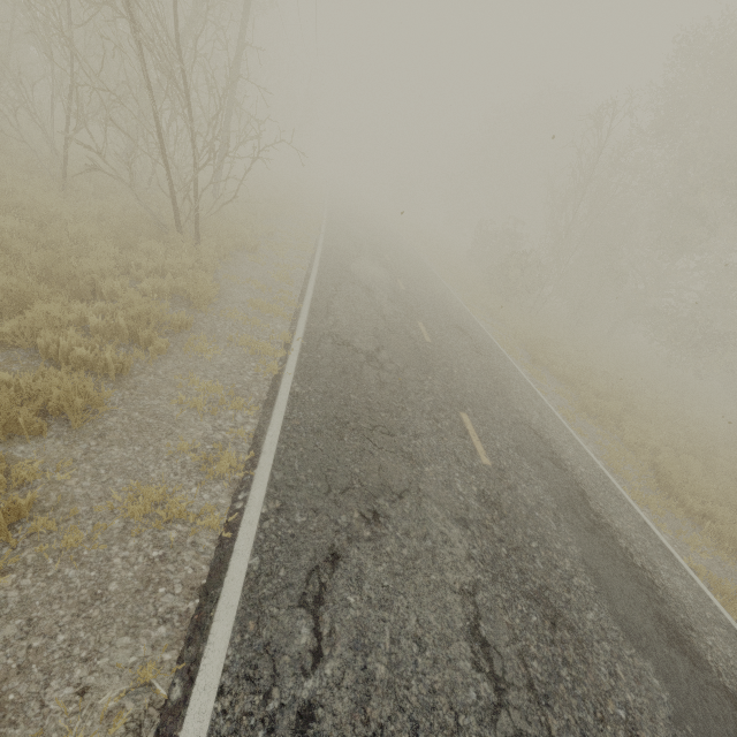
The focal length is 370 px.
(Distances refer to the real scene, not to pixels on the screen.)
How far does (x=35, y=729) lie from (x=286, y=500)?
7.85 ft

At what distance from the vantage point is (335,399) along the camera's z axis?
6.43m

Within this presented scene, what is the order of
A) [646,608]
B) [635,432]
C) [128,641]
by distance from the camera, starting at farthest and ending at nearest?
[635,432]
[646,608]
[128,641]

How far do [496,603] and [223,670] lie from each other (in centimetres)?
284

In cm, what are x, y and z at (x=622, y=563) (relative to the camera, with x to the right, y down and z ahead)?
(382, 294, 555)

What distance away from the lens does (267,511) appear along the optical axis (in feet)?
13.4

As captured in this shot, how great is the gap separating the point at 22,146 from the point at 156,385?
1298cm

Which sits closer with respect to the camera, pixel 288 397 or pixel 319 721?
pixel 319 721

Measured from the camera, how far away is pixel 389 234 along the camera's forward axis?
29500 millimetres

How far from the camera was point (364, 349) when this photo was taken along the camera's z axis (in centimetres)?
862

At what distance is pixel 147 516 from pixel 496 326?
1581cm

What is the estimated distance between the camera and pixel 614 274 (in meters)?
21.1

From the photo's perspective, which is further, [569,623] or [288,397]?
[288,397]

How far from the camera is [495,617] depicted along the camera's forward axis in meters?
3.93

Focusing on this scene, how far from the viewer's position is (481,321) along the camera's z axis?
1677 cm

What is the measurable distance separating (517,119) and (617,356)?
3452cm

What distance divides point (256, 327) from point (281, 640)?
6110mm

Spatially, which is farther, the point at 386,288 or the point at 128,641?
the point at 386,288

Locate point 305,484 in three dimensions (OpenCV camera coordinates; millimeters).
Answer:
(-782, 1441, 4590)

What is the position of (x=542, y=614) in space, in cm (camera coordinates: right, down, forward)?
(198, 279, 418)

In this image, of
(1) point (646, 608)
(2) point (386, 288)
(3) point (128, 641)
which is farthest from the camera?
(2) point (386, 288)

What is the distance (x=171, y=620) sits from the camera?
120 inches

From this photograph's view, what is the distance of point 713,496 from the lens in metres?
9.08
